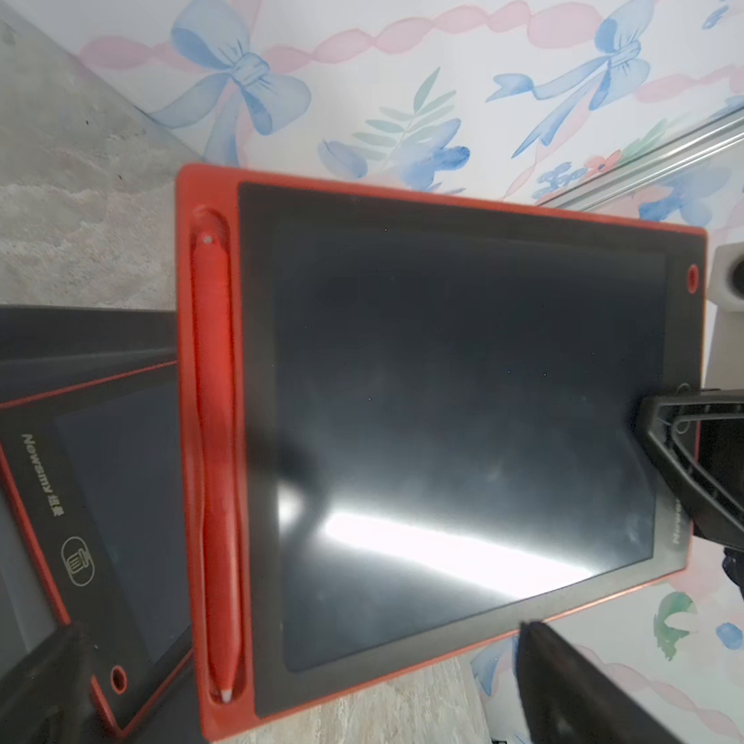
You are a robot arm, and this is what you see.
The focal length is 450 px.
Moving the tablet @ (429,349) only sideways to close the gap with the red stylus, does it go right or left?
left

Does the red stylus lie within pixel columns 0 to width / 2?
yes

